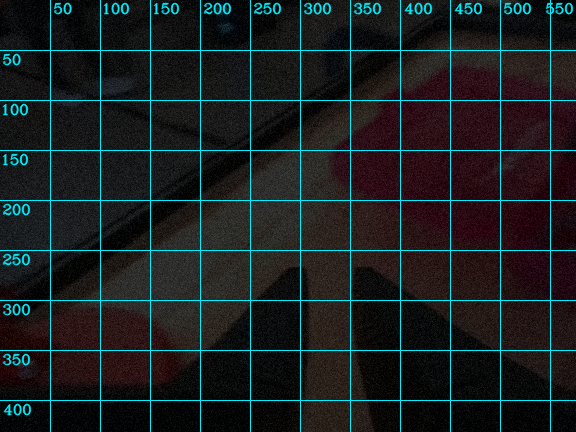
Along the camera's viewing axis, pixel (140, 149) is 2361mm out.
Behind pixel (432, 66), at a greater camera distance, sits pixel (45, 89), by 2612mm.
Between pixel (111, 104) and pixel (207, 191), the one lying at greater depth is pixel (111, 104).
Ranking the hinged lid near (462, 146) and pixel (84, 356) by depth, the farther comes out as the hinged lid near (462, 146).
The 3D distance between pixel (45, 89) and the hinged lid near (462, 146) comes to 3392mm.
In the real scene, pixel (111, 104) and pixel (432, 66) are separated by 2623mm, point to point.
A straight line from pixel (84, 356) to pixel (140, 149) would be 2196mm long.
